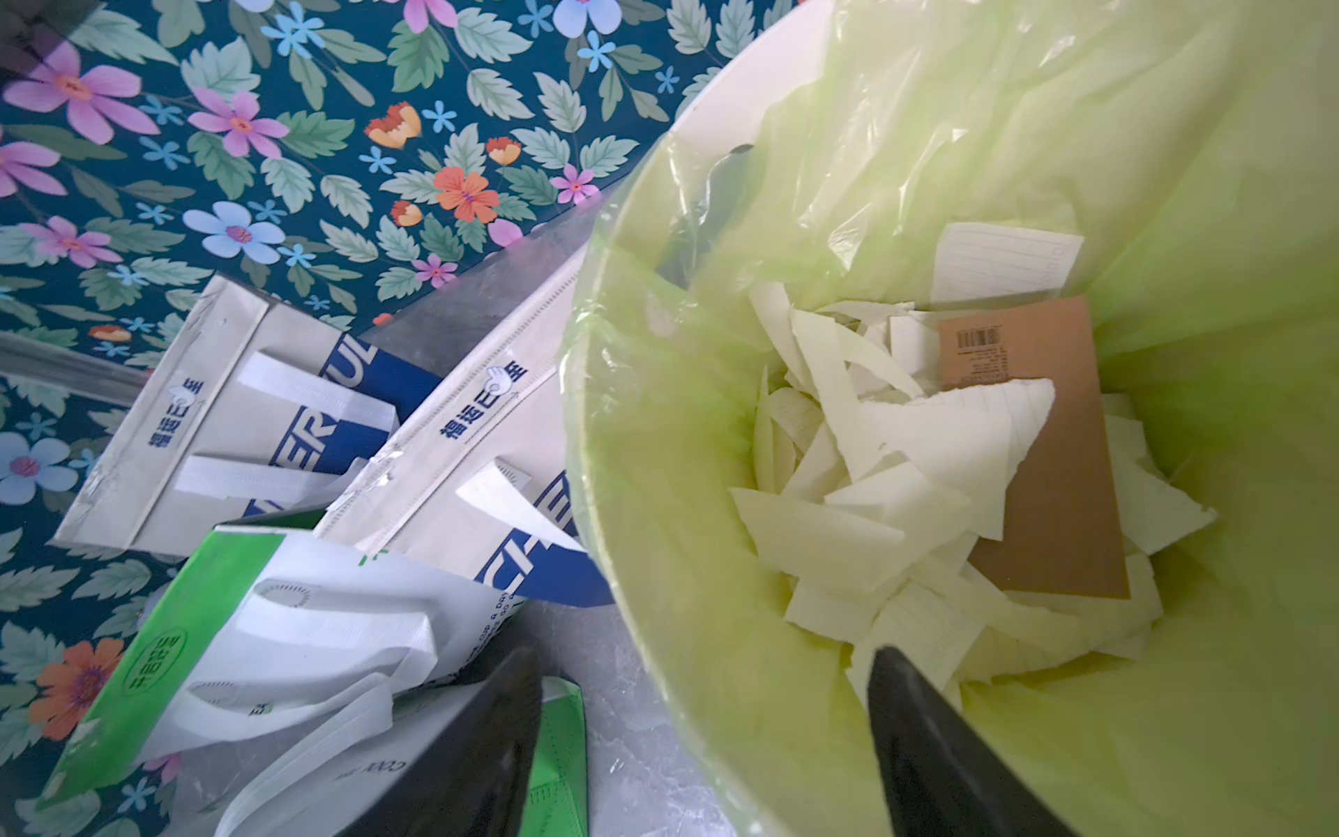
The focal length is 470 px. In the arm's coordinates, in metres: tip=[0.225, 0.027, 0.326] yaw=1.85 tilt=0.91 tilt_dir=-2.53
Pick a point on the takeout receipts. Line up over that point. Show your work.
Takeout receipts: pixel (891, 464)
Spot straight below the gripper: (809, 640)
Gap right in the picture ~ 0.044 m
Gap up in the picture ~ 0.082 m
Picture right, in the arm's axes = (cos(yaw), sin(yaw)) = (cos(1.85), sin(1.85)) = (-0.276, 0.961)
Picture up, in the arm's axes = (-sin(yaw), cos(yaw)) = (-0.961, -0.276)
Move = gap right * picture right + gap up * picture up = 0.044 * (-0.276, 0.961) + 0.082 * (-0.961, -0.276) = (-0.091, 0.020) m
Target = tip + move = (0.225, 0.027) + (-0.091, 0.020) = (0.134, 0.047) m
Distance to move = sqrt((-0.091)**2 + 0.020**2) = 0.093 m
Lined up before moving (within 0.02 m)? 0.093 >= 0.02, so no
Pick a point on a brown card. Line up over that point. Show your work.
Brown card: pixel (1043, 464)
Spot straight below the gripper: (809, 640)
Gap right in the picture ~ 0.116 m
Gap up in the picture ~ 0.077 m
Picture right, in the arm's axes = (cos(yaw), sin(yaw)) = (cos(1.85), sin(1.85)) = (-0.276, 0.961)
Picture up, in the arm's axes = (-sin(yaw), cos(yaw)) = (-0.961, -0.276)
Move = gap right * picture right + gap up * picture up = 0.116 * (-0.276, 0.961) + 0.077 * (-0.961, -0.276) = (-0.106, 0.090) m
Target = tip + move = (0.225, 0.027) + (-0.106, 0.090) = (0.119, 0.117) m
Distance to move = sqrt((-0.106)**2 + 0.090**2) = 0.139 m
Lined up before moving (within 0.02 m)? 0.139 >= 0.02, so no
